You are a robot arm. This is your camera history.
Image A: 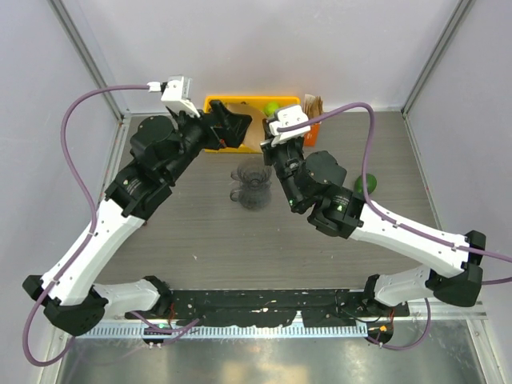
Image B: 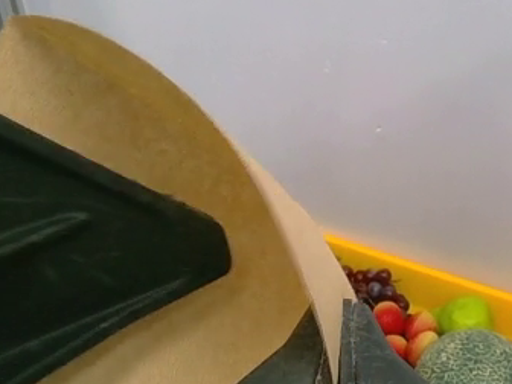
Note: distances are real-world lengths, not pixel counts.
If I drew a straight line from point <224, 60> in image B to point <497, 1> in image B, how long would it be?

A straight line from point <224, 60> in image B to point <497, 1> in image B would be 32 cm long.

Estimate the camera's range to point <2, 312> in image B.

The distance from the camera to point <2, 312> in image B comes out to 11 cm.

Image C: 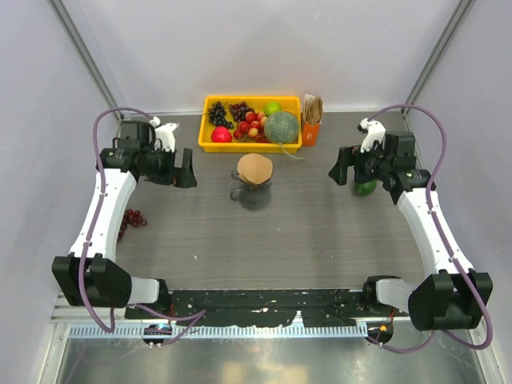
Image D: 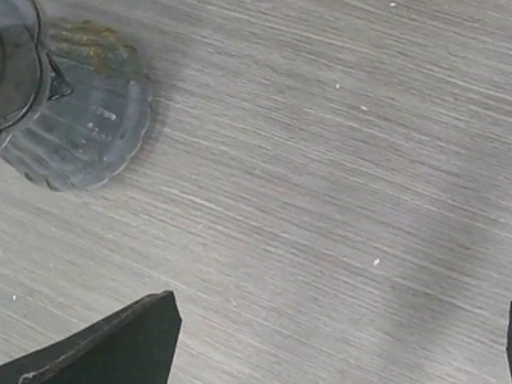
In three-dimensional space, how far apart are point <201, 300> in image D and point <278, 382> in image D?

The distance from point <201, 300> in image D to point <278, 382> in image D is 7 cm.

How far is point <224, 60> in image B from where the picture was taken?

Measured from the camera, point <224, 60> in image B is 73 cm away.

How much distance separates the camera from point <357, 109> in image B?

The scene depth at point <357, 109> in image B is 68 cm.

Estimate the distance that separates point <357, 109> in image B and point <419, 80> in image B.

The distance from point <357, 109> in image B to point <419, 80> in image B is 8 cm.

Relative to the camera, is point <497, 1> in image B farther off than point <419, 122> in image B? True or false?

false

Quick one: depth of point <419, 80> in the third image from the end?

The range from the camera to point <419, 80> in the third image from the end is 63 cm.

